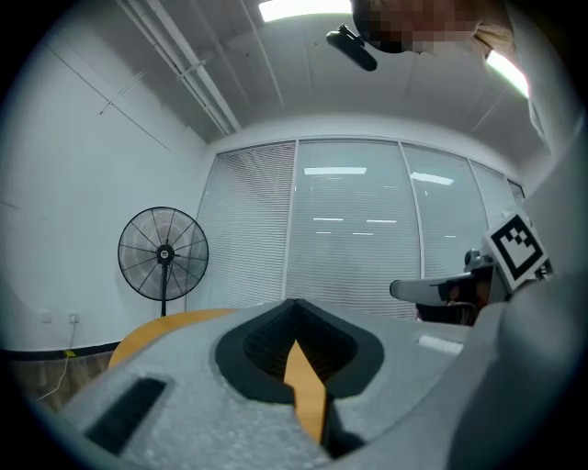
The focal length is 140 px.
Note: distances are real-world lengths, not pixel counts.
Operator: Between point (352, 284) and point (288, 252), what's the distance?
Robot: 547 mm
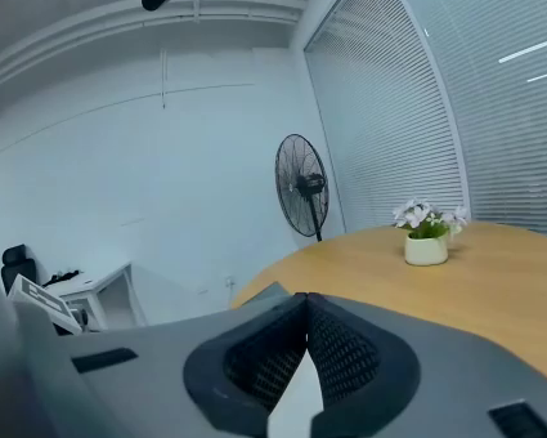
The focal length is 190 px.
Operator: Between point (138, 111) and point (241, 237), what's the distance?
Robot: 1449 mm
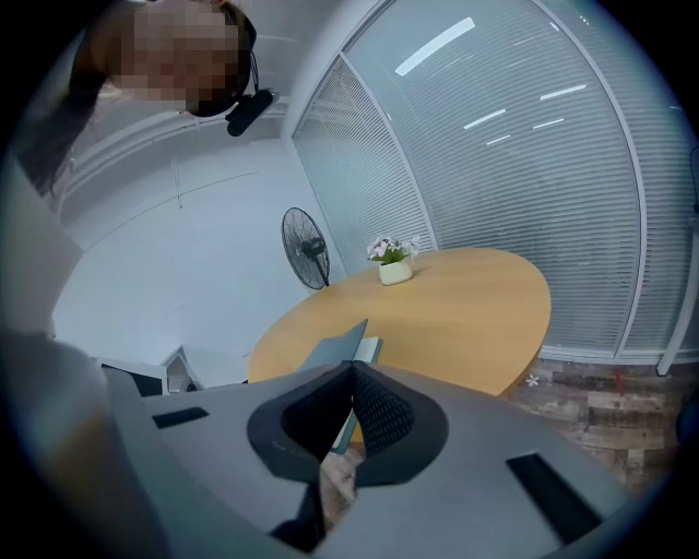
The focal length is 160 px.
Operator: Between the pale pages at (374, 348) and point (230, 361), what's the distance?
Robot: 1793 mm
